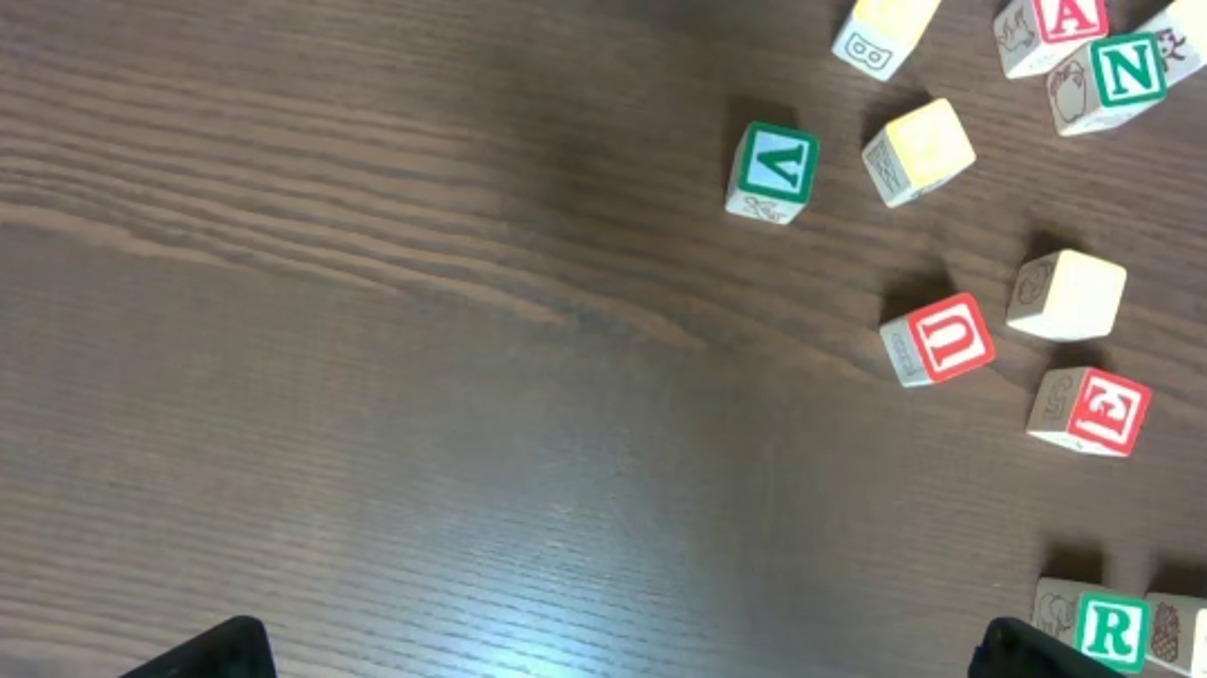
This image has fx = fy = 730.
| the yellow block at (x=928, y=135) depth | 29.9 cm. |
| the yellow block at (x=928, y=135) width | 2.8 cm. |
